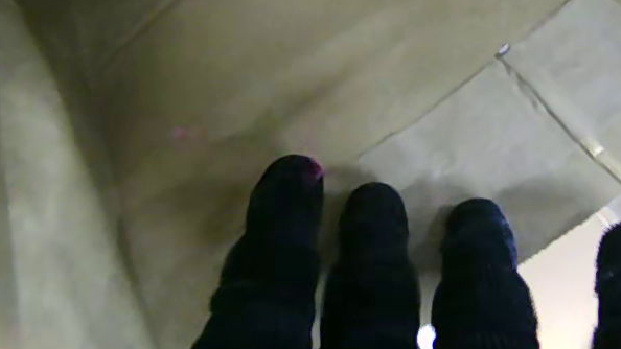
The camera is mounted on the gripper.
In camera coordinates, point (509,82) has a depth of 0.152 m.
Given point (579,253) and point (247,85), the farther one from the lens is point (579,253).
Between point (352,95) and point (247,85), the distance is 0.033 m.
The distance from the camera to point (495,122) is 0.150 m.
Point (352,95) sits 0.162 m from the camera.
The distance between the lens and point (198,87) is 0.177 m.
